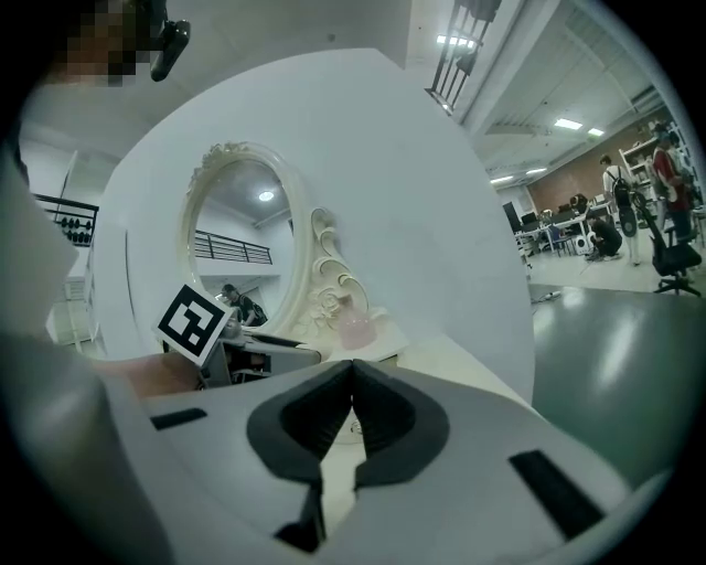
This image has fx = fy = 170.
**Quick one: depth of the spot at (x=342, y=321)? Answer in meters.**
Looks like 0.337 m.

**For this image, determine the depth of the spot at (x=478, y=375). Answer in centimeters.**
It's about 20.8 cm away.

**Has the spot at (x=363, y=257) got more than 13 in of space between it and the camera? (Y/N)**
Y

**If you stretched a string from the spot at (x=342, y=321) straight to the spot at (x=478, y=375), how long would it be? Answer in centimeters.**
Estimated: 26.6 cm.

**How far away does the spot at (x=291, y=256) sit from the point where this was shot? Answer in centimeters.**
Roughly 43.4 cm.

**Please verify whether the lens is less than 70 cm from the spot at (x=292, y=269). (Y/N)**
Y

